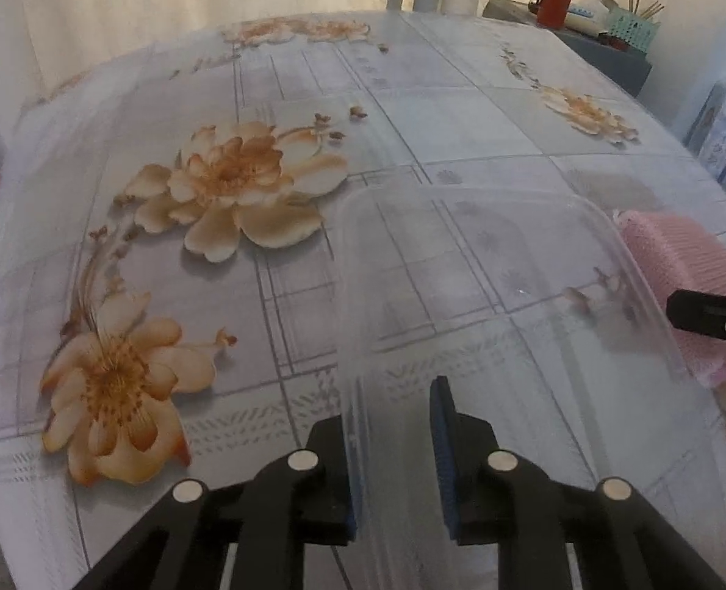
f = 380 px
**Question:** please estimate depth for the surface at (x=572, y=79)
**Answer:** ~31.5cm

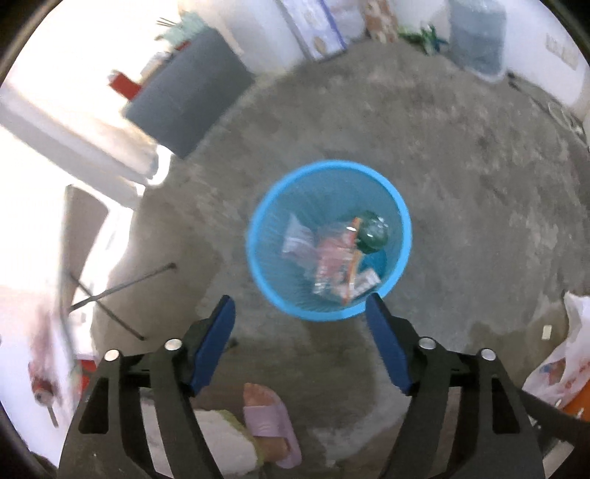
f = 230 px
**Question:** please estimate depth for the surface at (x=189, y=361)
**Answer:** ~6.4cm

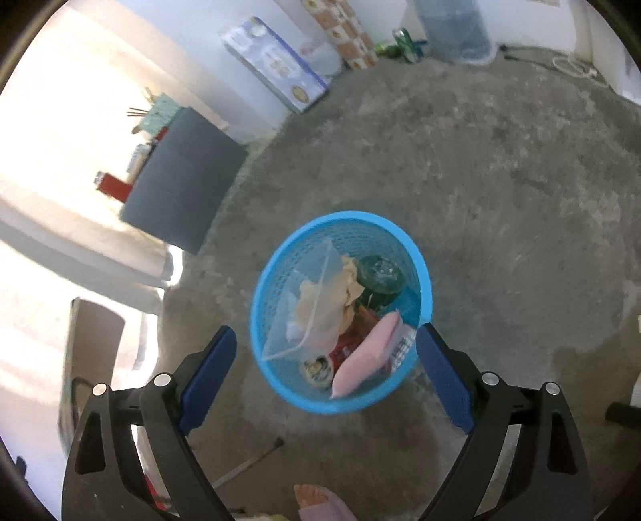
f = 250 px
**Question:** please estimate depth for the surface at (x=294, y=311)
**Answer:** ~35.9cm

